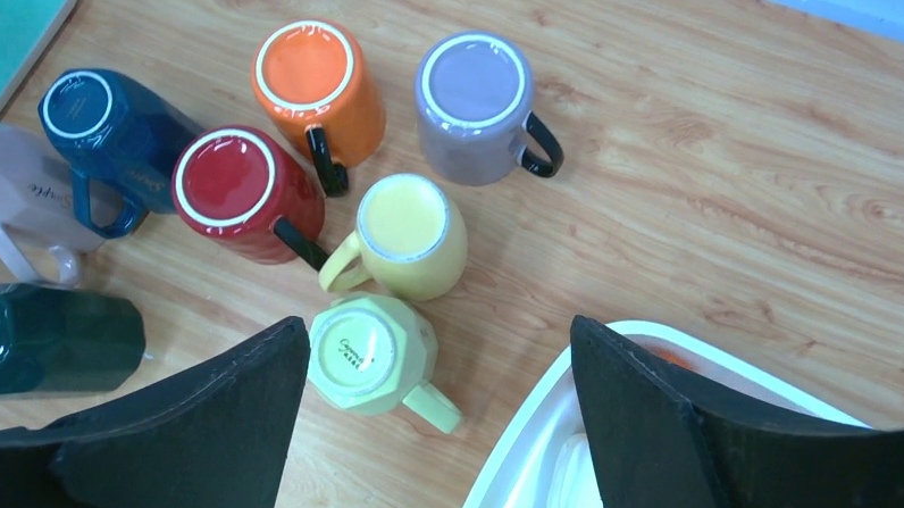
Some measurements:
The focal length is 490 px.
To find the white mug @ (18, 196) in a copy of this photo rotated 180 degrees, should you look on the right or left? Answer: right
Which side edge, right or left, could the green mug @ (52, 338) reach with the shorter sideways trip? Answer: left
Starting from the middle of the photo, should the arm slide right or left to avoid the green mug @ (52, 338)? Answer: right
